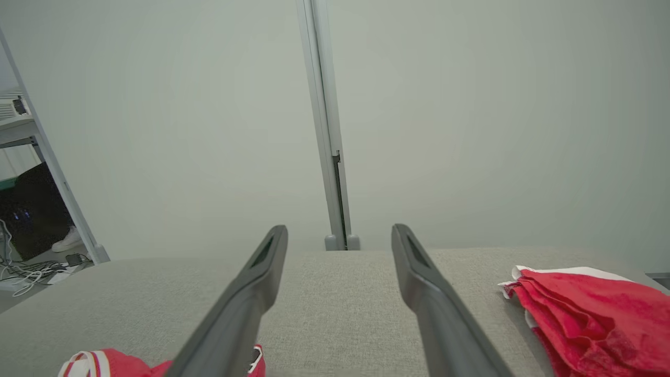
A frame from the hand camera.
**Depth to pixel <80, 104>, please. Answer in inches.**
32.6 in

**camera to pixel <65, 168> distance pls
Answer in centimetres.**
93.3 cm

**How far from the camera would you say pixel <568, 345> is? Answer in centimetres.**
20.0 cm

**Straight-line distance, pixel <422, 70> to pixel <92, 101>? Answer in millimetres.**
1024 mm

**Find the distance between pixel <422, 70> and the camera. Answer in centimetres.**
61.5 cm

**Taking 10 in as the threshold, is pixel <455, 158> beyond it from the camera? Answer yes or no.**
yes

